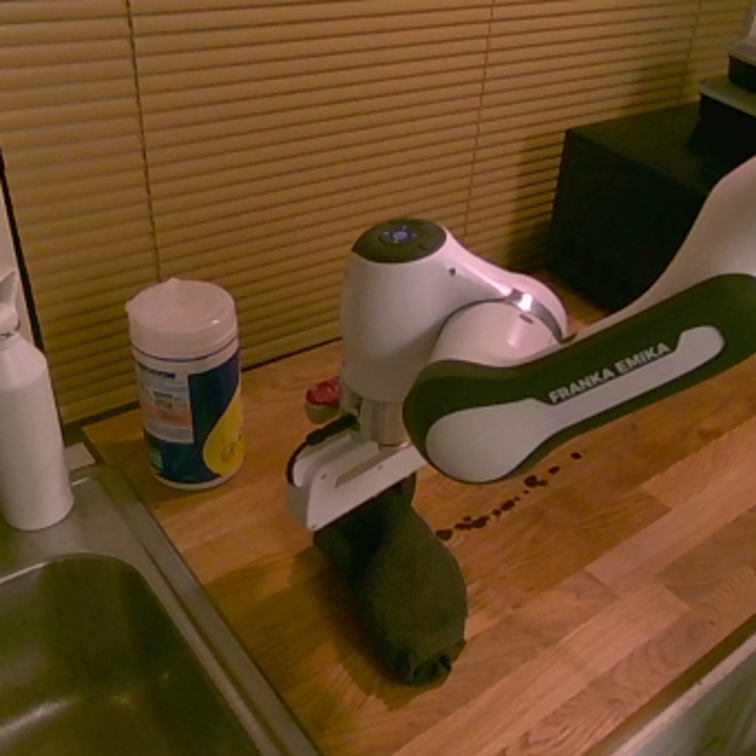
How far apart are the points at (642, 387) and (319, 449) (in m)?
0.284
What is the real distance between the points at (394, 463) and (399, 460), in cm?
0.5
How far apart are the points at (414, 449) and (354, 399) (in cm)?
10.3
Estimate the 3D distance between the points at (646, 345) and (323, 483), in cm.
30.9
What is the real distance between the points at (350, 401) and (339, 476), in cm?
6.7
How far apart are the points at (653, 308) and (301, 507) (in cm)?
35.4
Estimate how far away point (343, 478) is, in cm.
74.8
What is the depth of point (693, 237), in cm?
55.5
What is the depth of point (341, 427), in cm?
72.6
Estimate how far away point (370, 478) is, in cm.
77.1
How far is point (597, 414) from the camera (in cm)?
57.3
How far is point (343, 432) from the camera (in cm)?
73.4
